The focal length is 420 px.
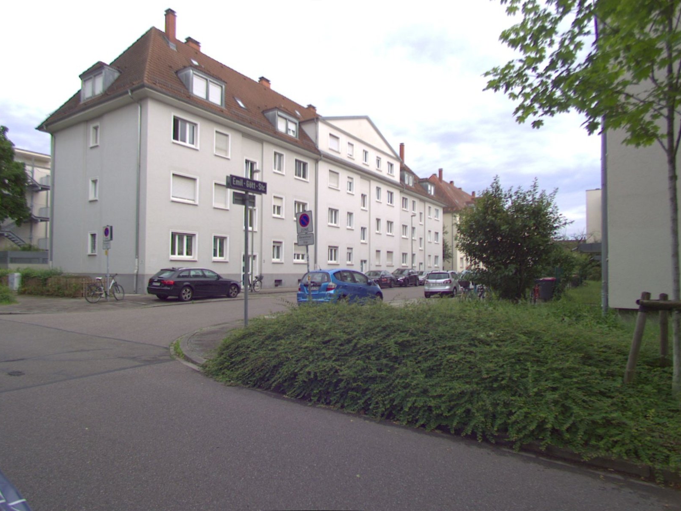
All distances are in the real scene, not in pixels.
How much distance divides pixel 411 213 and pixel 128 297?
36.1 metres

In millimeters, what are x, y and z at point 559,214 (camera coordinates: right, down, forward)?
(6577, -1202, 13138)

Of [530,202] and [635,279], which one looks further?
[530,202]

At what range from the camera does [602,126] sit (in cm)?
393

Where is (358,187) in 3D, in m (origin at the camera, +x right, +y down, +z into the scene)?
(1.63, -6.12, 39.23)

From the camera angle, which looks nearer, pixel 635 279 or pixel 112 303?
pixel 635 279

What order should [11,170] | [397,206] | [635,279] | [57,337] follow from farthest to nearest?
[397,206] → [11,170] → [635,279] → [57,337]

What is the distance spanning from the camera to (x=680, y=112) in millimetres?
4311

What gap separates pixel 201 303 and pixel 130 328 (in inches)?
309

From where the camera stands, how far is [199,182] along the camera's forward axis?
23.8 meters

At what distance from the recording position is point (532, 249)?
41.2 feet

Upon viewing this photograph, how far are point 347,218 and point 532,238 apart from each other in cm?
2601

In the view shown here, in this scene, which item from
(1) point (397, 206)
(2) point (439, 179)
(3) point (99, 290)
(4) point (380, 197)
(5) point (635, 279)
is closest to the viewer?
(5) point (635, 279)

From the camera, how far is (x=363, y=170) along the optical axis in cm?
4012

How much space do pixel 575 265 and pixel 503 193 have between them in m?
14.6

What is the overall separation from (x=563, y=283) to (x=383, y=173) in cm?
2552

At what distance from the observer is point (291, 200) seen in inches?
1222

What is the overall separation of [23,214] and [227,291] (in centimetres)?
1801

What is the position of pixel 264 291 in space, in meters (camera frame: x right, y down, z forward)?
(-5.12, 2.32, 28.26)

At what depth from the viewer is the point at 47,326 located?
10.6m

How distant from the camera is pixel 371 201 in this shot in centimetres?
4139

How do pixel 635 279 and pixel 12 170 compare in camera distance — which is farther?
pixel 12 170

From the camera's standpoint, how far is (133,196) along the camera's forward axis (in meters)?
21.6
